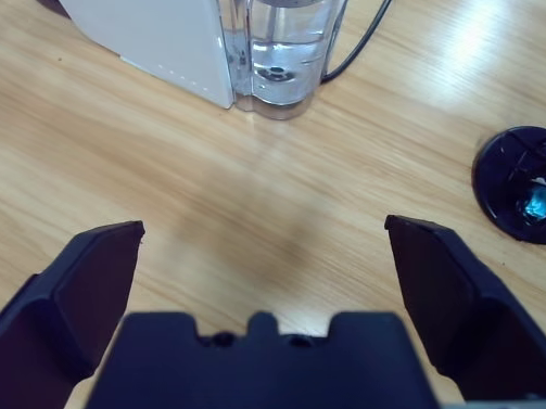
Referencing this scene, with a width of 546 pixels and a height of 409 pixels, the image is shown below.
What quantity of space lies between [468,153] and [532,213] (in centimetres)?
7.7

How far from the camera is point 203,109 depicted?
1.054 ft

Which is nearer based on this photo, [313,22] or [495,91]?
[313,22]

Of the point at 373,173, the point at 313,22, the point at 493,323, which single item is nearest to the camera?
the point at 493,323

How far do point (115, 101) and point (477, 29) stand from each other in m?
0.37

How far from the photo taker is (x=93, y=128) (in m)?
0.31

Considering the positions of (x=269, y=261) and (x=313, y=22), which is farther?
(x=269, y=261)

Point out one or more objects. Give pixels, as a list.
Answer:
- water tank (281, 29)

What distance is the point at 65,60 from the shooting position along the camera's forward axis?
1.099 ft

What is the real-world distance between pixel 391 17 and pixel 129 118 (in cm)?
28.2

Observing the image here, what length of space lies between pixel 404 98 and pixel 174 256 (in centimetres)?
26.4

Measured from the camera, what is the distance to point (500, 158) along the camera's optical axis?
30.0 cm

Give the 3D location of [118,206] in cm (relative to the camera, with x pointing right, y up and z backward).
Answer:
(-14.1, -0.2, -29.1)

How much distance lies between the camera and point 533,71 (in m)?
0.34

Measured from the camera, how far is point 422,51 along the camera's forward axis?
34.3 cm

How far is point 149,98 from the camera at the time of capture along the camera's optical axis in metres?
0.32

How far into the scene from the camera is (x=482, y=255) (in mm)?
285

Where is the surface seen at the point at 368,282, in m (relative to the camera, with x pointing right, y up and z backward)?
(0.083, -0.068, -0.276)
